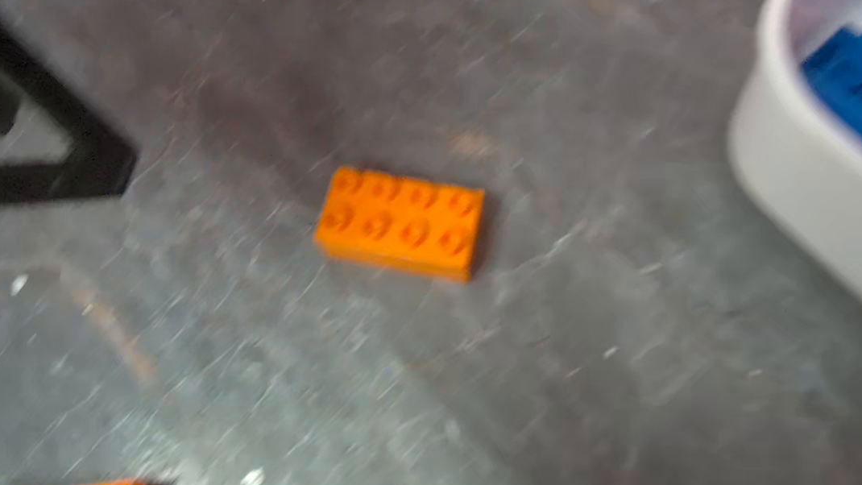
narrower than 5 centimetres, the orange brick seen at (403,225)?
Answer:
yes
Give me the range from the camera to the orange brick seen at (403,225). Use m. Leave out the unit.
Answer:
0.220
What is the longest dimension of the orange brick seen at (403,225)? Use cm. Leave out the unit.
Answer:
6.4
